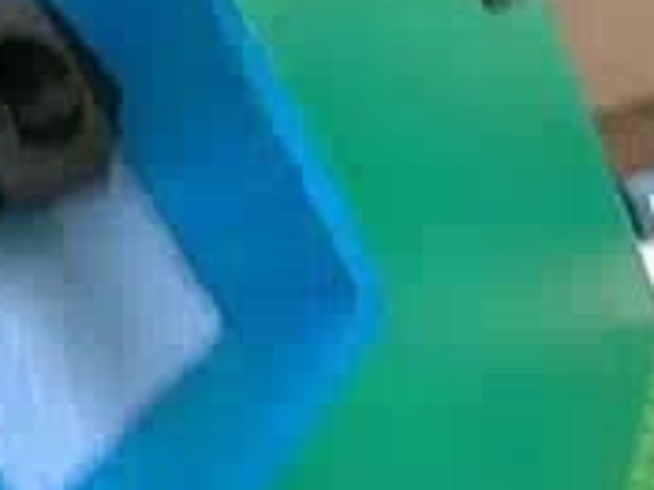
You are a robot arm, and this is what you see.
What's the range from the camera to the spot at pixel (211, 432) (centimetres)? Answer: about 37.3 cm
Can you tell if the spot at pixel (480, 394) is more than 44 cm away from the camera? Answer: yes
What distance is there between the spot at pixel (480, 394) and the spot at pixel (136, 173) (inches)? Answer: about 15.3 in
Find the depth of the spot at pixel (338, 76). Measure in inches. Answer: about 25.2 in
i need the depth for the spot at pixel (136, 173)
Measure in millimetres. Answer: about 450 mm
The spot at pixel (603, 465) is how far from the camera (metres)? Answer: about 0.884 m
